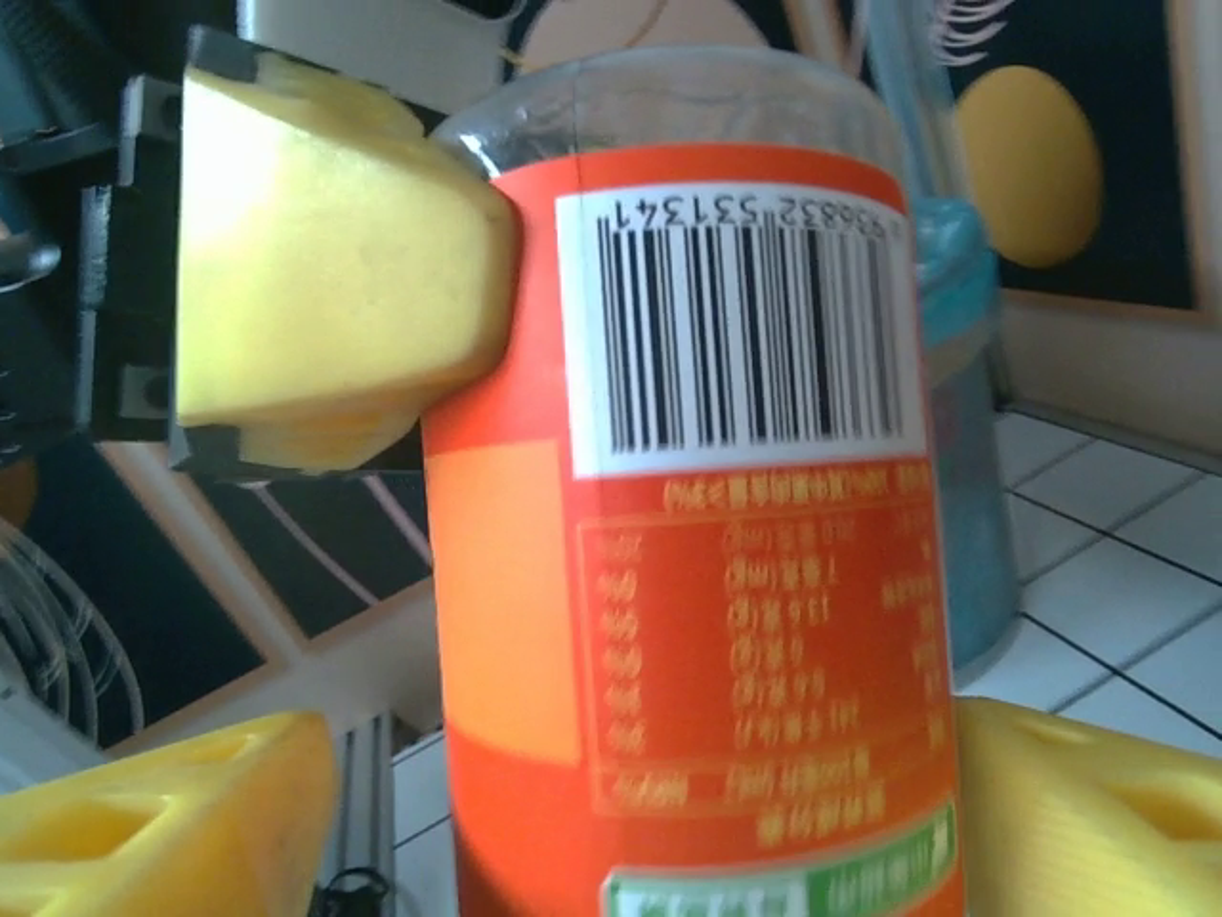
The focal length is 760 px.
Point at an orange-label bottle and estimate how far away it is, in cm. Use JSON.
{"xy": [684, 511], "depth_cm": 6.6}
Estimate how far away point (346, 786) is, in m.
0.69
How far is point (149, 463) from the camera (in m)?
0.64
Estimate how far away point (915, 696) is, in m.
0.07
